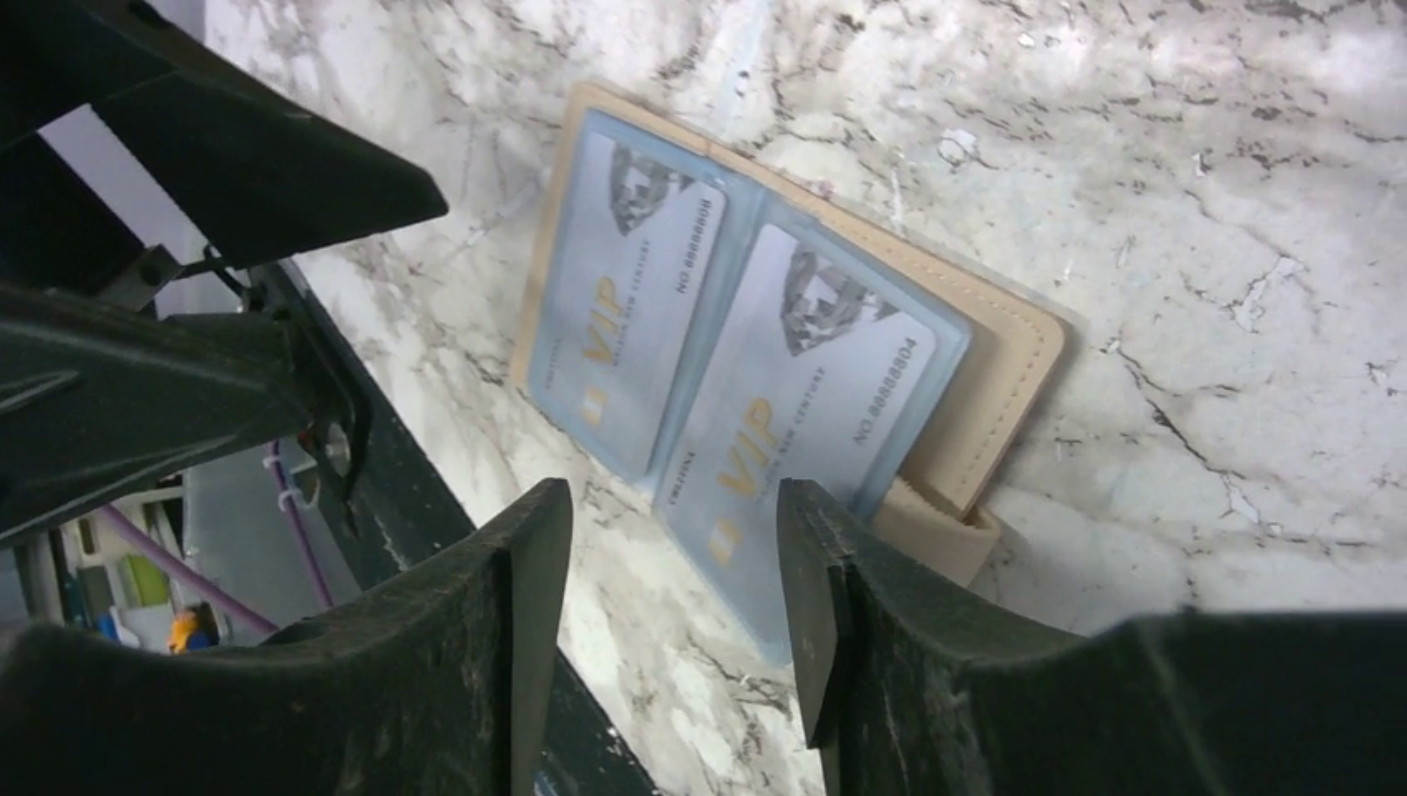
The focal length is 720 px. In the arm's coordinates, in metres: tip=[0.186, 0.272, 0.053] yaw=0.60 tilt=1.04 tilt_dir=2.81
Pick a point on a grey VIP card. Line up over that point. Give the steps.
Grey VIP card: at (642, 214)
Where the gripper would land: (768, 469)
Gap right in the picture ≈ -0.043 m
Gap up in the picture ≈ 0.063 m
Picture right, in the arm's axes = (cos(yaw), sin(yaw)) = (cos(0.60), sin(0.60)) = (0.825, 0.565)
Picture up, in the arm's axes = (-sin(yaw), cos(yaw)) = (-0.565, 0.825)
Move = gap right × picture right + gap up × picture up = -0.043 × (0.825, 0.565) + 0.063 × (-0.565, 0.825) = (-0.071, 0.028) m
Target = tip + move = (0.186, 0.272) + (-0.071, 0.028) = (0.115, 0.300) m
Length of the move = √((-0.071)² + 0.028²) = 0.076 m
Lined up before moving (within 0.02 m)? 0.076 ≥ 0.02, so no
